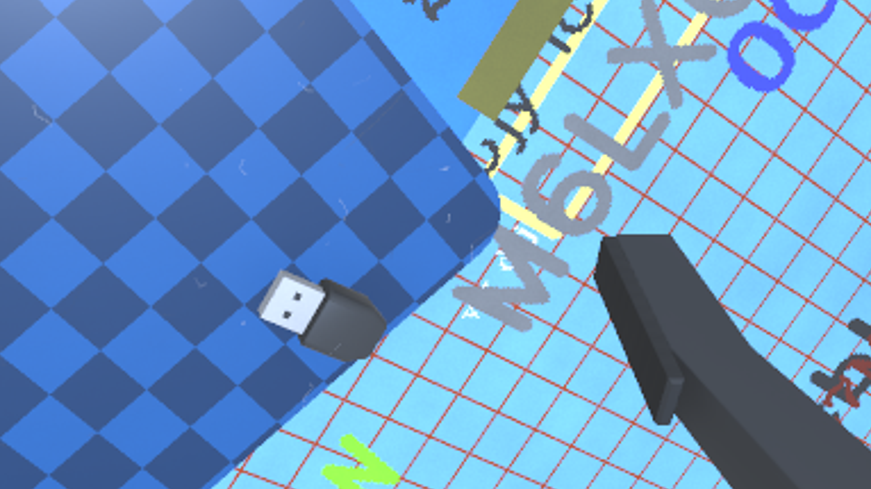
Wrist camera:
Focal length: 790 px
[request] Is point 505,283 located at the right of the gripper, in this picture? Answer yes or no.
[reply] Yes
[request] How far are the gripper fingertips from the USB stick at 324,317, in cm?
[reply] Approx. 6.6 cm
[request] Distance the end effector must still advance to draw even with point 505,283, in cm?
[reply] Approx. 6.2 cm
